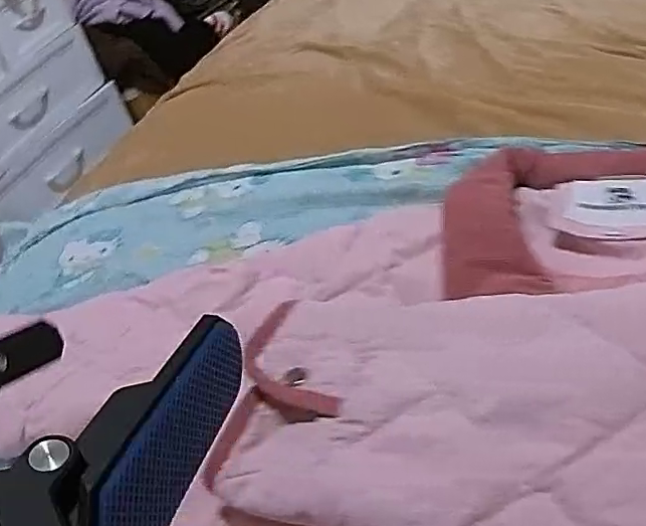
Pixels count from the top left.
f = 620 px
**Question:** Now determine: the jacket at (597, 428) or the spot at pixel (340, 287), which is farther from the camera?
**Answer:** It's the spot at pixel (340, 287).

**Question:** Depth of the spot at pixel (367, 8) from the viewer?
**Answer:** I'd estimate 100.9cm.

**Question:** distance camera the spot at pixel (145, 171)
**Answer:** I'd say 81.3cm.

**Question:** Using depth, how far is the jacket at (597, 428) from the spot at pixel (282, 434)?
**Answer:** Somewhere around 17.1cm.

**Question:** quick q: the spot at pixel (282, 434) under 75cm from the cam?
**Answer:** Yes

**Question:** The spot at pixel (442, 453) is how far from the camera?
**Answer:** 27.5cm or so.

